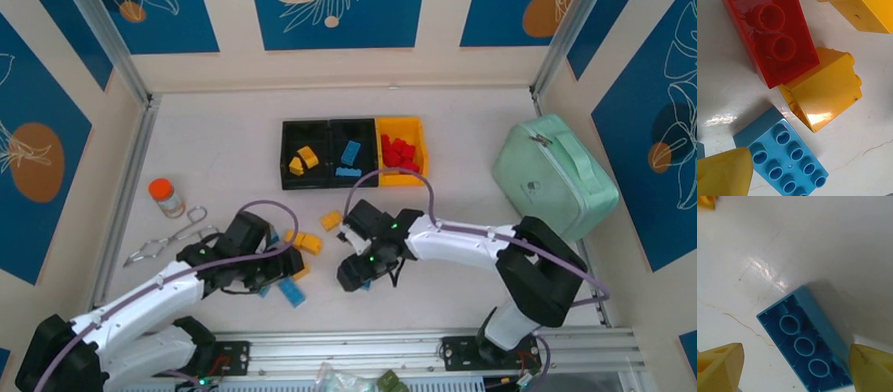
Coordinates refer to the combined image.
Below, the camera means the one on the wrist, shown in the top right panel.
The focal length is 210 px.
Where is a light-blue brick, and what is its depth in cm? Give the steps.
Position in the image: (783, 163)
Opposite edges: (761, 176), (804, 142)
Size in pixels = √((804 − 761)² + (176 − 142)²) = 55 px
Real size ≈ 3.1 cm
Depth = focal length × real size / size in pixels = 210 × 3.1 / 55 = 11.8 cm
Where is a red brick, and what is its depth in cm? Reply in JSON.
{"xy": [771, 32], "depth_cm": 10.4}
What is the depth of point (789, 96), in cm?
12.2
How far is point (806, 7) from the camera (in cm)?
13.1
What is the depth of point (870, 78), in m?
0.175
